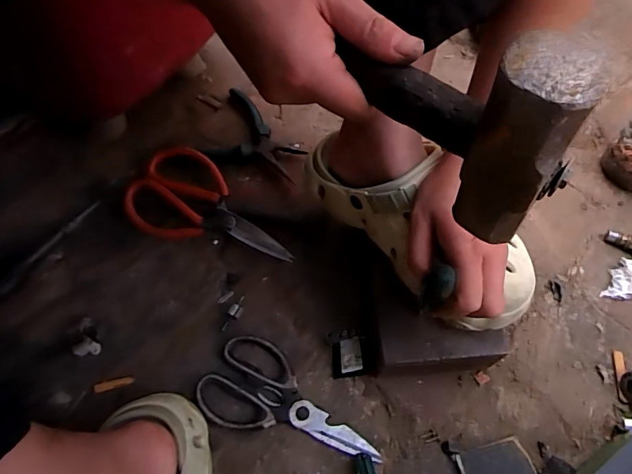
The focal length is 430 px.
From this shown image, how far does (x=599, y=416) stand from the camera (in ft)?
1.319

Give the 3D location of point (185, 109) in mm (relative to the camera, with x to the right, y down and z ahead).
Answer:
(-179, -179, 623)

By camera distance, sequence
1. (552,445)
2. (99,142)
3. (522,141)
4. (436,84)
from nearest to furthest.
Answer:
(522,141) < (436,84) < (552,445) < (99,142)

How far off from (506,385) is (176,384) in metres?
0.325

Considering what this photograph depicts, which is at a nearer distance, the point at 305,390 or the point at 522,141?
the point at 522,141

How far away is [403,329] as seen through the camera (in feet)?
1.281

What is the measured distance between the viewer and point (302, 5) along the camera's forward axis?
215 millimetres

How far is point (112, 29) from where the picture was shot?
459mm

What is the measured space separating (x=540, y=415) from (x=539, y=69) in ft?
1.226

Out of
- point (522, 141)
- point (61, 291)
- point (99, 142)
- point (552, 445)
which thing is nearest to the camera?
point (522, 141)

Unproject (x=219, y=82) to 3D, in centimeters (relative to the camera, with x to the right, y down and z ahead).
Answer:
(-13.9, -22.8, 64.8)

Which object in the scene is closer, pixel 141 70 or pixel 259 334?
pixel 259 334

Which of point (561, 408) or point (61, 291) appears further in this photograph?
point (61, 291)

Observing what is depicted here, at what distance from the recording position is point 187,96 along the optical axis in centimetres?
62.8

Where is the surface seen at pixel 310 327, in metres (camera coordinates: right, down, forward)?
(-0.004, 0.096, 0.462)

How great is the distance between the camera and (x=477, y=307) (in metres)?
0.299

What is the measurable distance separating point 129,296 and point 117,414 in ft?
0.401

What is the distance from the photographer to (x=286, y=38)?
0.712 ft

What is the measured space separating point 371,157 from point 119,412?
0.313 m

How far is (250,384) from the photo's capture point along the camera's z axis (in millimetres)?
418

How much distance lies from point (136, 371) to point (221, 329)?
0.085m

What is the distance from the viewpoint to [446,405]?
41.8cm

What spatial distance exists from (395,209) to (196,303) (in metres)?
0.238
